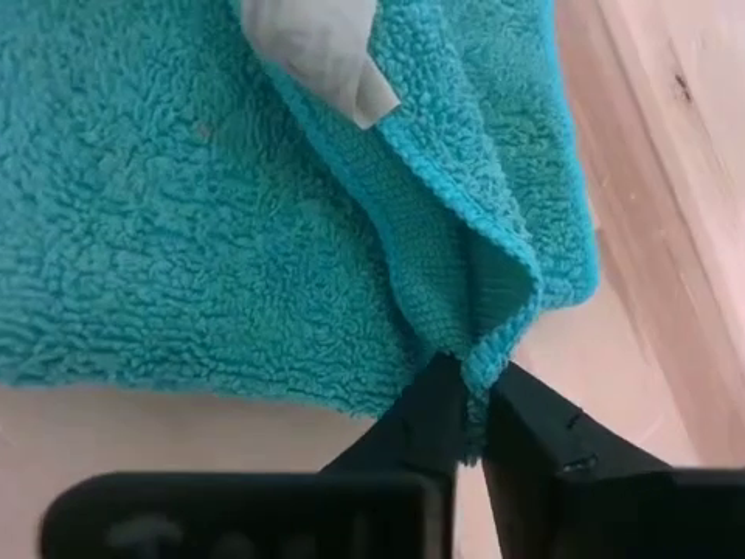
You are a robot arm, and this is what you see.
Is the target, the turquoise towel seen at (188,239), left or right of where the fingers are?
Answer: left
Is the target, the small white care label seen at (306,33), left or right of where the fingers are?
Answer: left
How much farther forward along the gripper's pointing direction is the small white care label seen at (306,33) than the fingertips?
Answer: 14 mm
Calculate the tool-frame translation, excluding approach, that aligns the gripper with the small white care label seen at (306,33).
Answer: 32 mm to the left; 67 mm up
